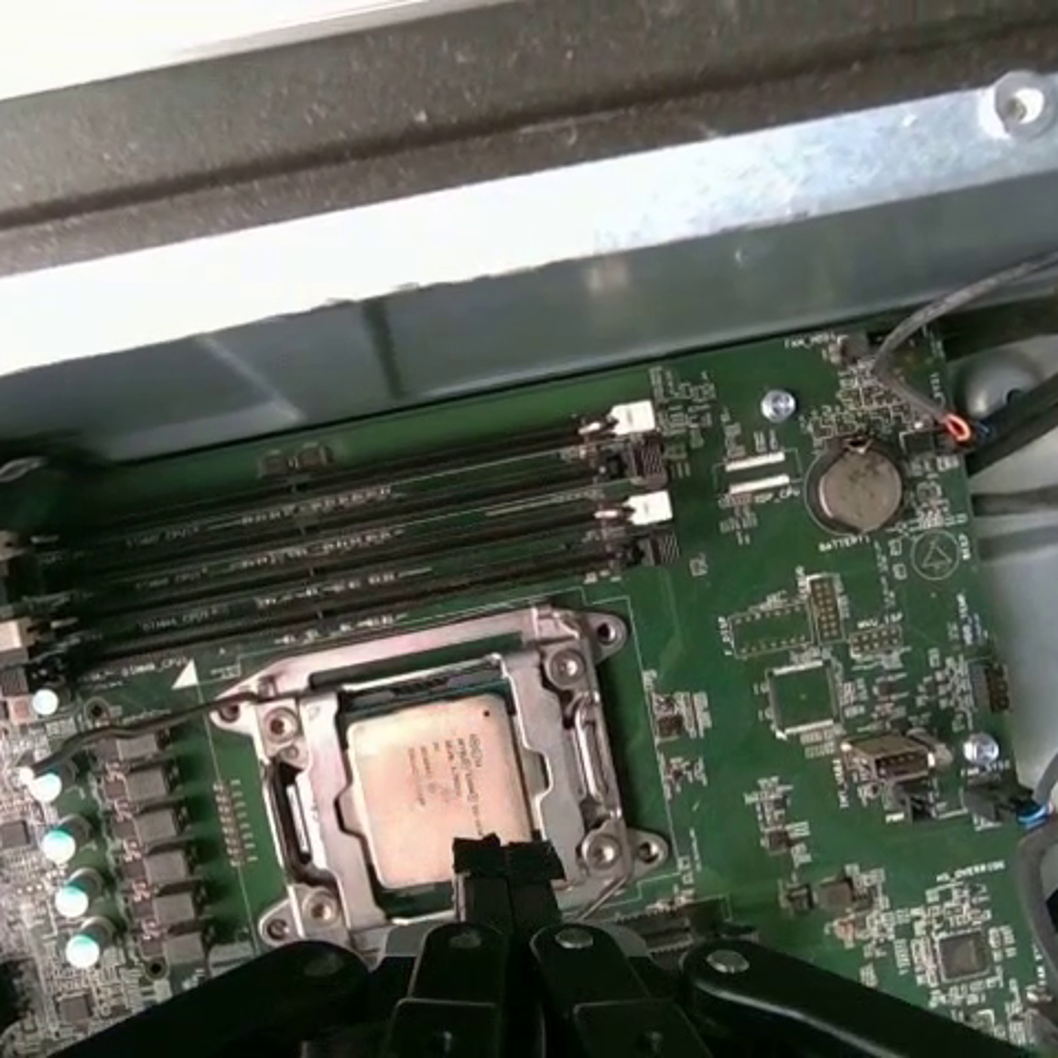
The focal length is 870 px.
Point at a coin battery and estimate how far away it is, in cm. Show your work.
Position in the image: (854, 488)
Edges: (805, 484), (904, 484)
Size in pixels = 904 - 805 = 99 px
True size ≈ 2.3 cm
Distance = focal length · true size / size in pixels = 870 · 2.3 / 99 = 20.2 cm
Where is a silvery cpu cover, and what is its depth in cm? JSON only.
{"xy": [578, 739], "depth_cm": 20.8}
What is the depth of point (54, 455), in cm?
20.1
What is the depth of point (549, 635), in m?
0.211
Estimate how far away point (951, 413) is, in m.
0.195
